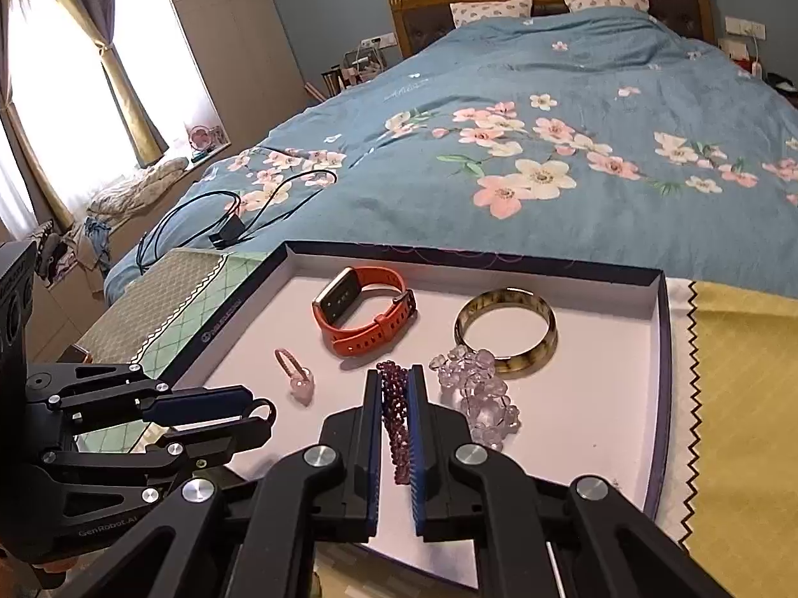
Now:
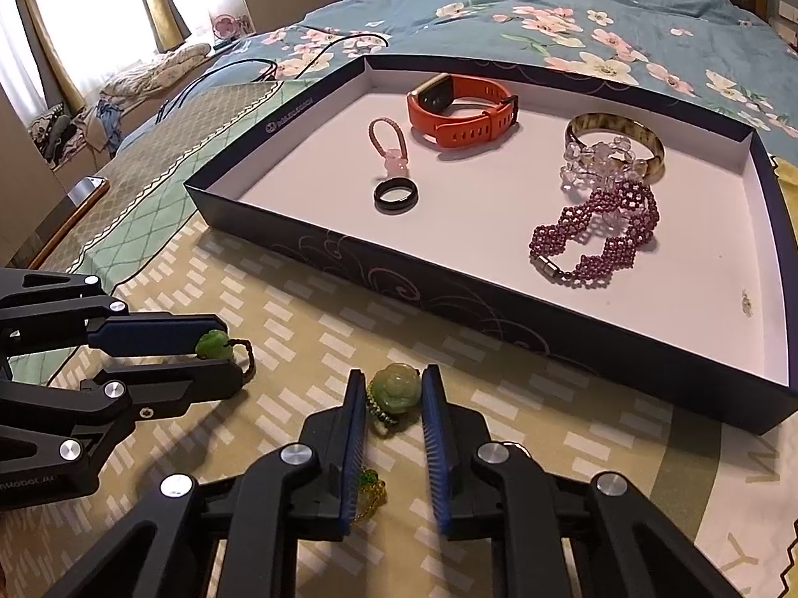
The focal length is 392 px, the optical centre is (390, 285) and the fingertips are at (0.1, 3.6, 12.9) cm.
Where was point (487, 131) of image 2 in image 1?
[380, 337]
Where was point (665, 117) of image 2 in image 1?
[564, 279]
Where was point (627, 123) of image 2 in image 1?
[522, 295]
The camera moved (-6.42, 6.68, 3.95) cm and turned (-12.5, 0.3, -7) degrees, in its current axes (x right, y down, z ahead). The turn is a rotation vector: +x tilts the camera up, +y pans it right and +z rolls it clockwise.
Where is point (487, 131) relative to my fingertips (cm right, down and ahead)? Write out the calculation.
In image 1: (380, 337)
Lens distortion: too large to triangulate
Depth by eye ≈ 21.1 cm
Right of the camera ≈ 5.6 cm
Down from the camera ≈ -9.0 cm
From the fingertips = (right, down, depth) − fingertips = (5.6, -9.0, 21.1) − (0.1, 3.6, 12.9) = (5.5, -12.6, 8.2) cm
Between the fingers? no
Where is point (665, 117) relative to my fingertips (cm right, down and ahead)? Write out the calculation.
In image 1: (564, 279)
Lens distortion: too large to triangulate
Depth by eye ≈ 18.6 cm
Right of the camera ≈ 17.4 cm
Down from the camera ≈ -10.7 cm
From the fingertips = (right, down, depth) − fingertips = (17.4, -10.7, 18.6) − (0.1, 3.6, 12.9) = (17.3, -14.3, 5.7) cm
Between the fingers? no
